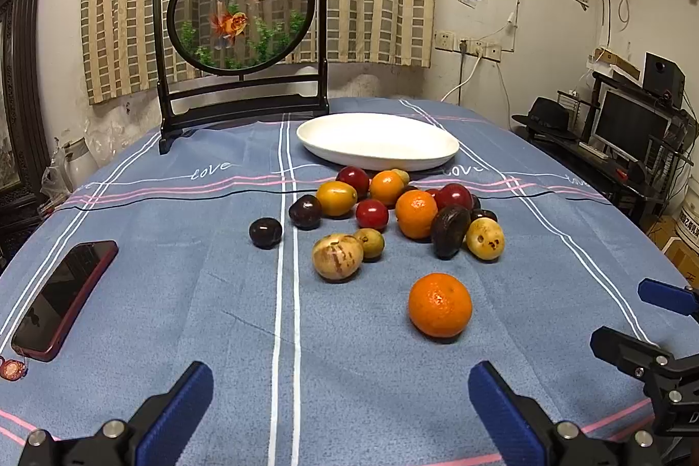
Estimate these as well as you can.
**With x increasing toward the image's left edge, which of the pale yellow round fruit at (x=337, y=256) or the red phone at (x=76, y=268) has the larger x? Format: JSON**
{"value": "the red phone"}

**Excluding the object nearer the left edge of the view, which one remains, the pale yellow round fruit at (x=337, y=256) or the red phone at (x=76, y=268)? Format: JSON**
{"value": "the pale yellow round fruit"}

